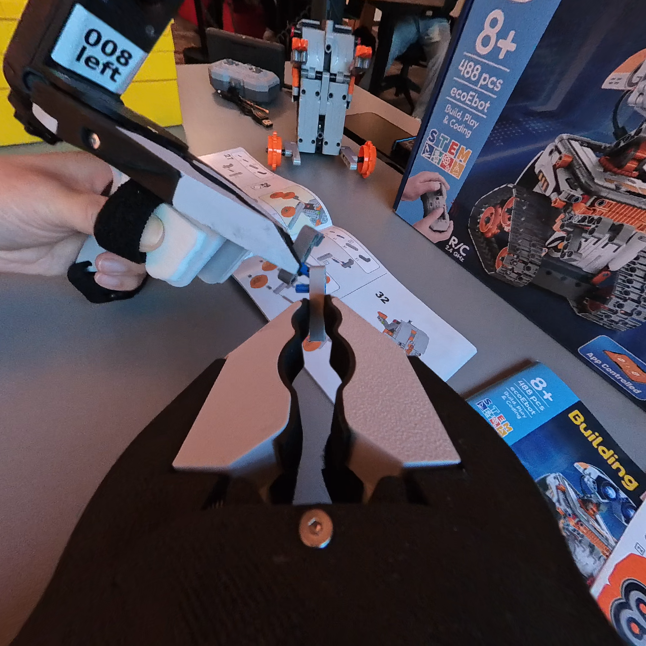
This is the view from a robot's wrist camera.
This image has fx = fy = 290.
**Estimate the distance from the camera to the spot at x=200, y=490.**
5.9 cm

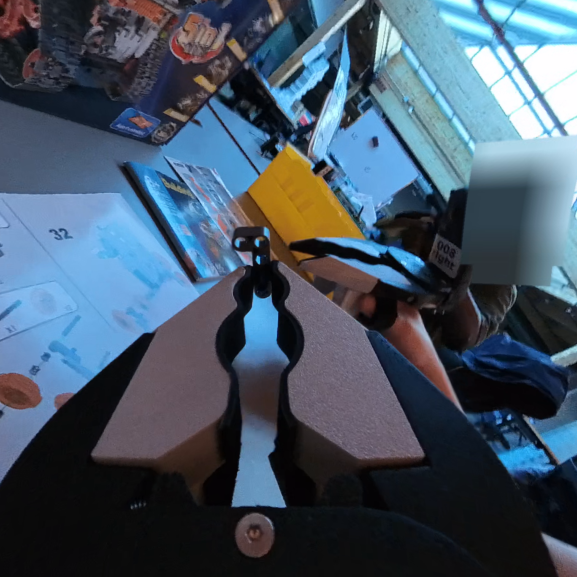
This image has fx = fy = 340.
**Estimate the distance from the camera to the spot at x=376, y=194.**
389.0 cm

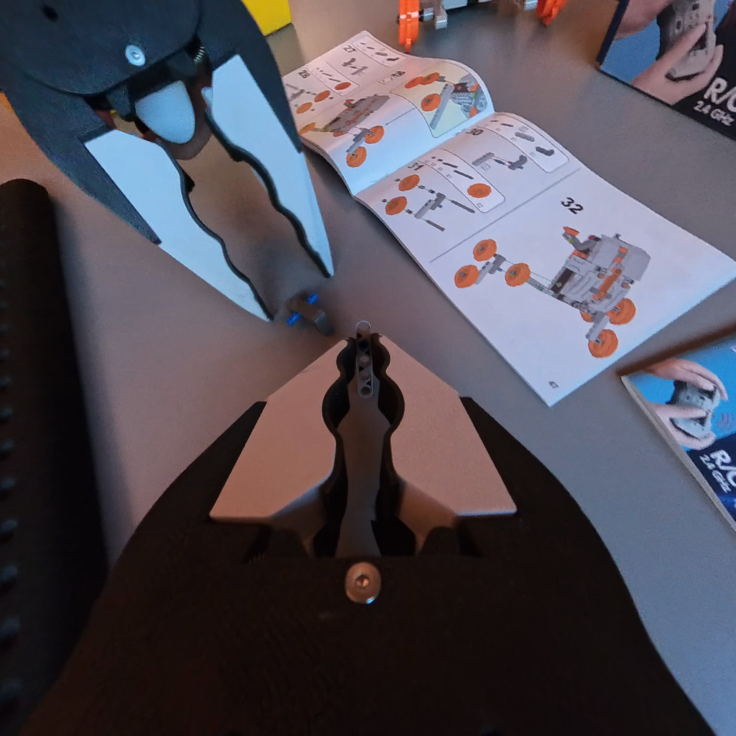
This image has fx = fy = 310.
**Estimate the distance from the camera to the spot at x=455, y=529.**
6.3 cm

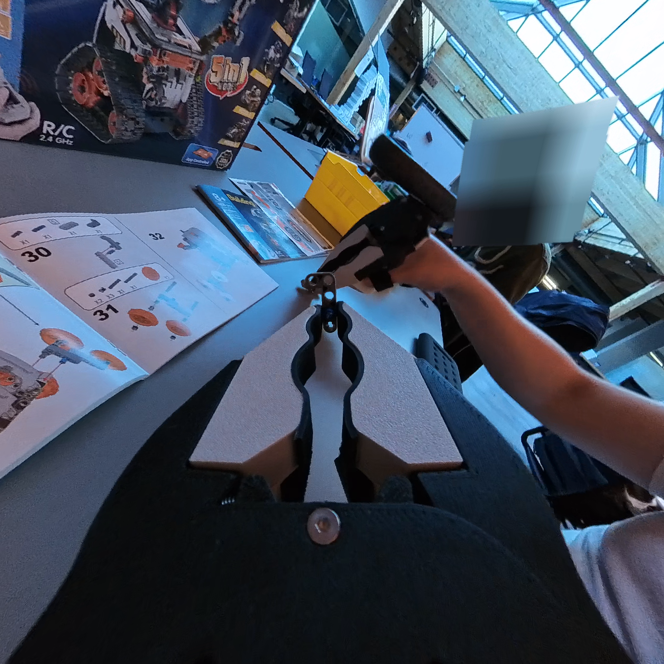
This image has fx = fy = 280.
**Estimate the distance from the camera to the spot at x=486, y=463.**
6.4 cm

